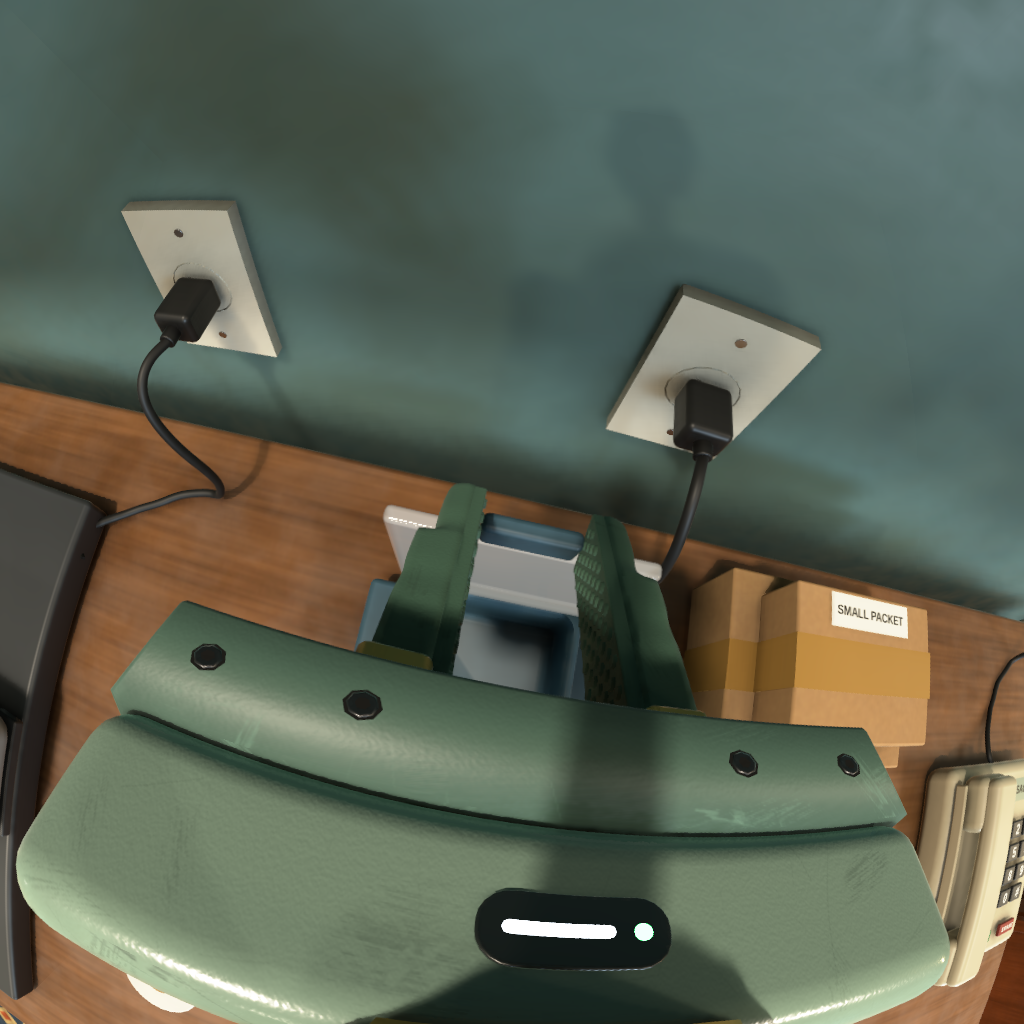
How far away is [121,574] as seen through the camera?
29.4 centimetres

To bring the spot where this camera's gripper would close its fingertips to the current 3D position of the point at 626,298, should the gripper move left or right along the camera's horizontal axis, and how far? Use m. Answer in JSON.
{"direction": "right", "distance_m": 0.045}

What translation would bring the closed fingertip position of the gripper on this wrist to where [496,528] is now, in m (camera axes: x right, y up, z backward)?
(-0.010, 0.001, 0.008)

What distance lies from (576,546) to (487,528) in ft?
0.08

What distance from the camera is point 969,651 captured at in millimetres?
367

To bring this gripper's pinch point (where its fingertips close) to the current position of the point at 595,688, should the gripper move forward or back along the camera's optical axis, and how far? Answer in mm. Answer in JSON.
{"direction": "back", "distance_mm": 48}

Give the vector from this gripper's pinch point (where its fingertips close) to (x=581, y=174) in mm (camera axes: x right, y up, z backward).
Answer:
(20, 129, -9)

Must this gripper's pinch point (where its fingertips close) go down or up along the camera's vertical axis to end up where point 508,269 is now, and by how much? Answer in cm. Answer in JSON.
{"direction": "up", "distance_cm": 11.3}

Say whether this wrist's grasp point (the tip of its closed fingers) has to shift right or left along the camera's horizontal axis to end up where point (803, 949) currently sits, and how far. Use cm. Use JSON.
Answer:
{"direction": "right", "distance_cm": 2.5}

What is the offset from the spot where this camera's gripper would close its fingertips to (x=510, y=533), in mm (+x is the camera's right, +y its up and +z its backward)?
(-6, -1, 8)

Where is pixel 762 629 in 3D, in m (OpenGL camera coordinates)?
(0.149, -0.070, -0.278)

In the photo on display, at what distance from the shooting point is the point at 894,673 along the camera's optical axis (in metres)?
0.24

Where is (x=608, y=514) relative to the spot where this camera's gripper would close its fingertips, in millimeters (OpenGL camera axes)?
(76, 3, -280)

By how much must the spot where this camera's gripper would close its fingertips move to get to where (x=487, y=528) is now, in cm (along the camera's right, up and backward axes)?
(-1.3, 0.1, 0.9)

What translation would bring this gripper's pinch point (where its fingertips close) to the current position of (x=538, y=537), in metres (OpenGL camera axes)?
(0.001, -0.002, 0.008)

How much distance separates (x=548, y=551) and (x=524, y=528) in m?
0.01

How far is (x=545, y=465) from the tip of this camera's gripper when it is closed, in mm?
227

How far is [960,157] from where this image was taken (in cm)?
10.0

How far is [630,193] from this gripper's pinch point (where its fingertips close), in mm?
130
